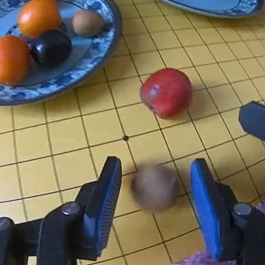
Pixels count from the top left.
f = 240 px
Depth to the brown kiwi at [156, 191], please. (in cm)
11.6 cm from the camera.
how wide would u say the brown kiwi at [156, 191] is
(in cm)
2.8 cm wide.
Is the yellow grid mat at [10, 148] farther from the camera than the blue-patterned fruit plate at [108, 10], or is it the other way around?
The blue-patterned fruit plate is farther.
